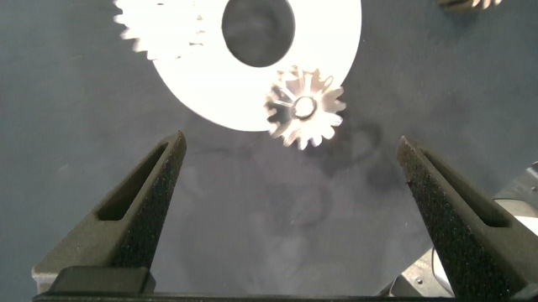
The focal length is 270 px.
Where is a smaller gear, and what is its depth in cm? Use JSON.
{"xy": [303, 105], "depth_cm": 16.6}
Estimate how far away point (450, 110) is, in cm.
22.3
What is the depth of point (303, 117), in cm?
16.7
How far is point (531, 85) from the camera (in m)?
0.225
